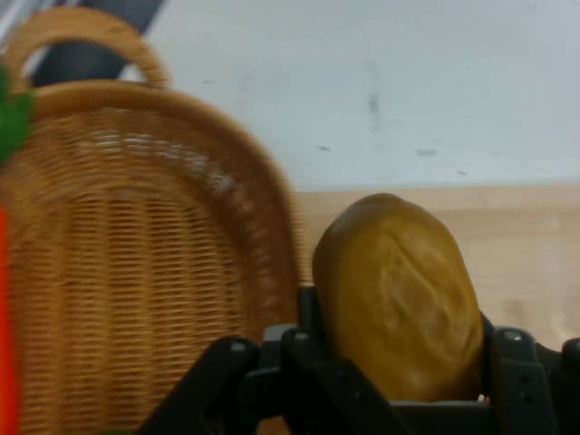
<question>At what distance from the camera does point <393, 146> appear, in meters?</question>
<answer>0.46 m or so.</answer>
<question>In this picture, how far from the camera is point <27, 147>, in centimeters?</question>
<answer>The depth is 39 cm.</answer>
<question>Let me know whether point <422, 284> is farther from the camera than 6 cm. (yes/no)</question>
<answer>Yes</answer>
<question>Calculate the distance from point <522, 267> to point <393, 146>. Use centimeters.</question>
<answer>Best guess: 14 cm.</answer>
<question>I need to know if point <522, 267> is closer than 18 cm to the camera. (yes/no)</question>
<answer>No</answer>
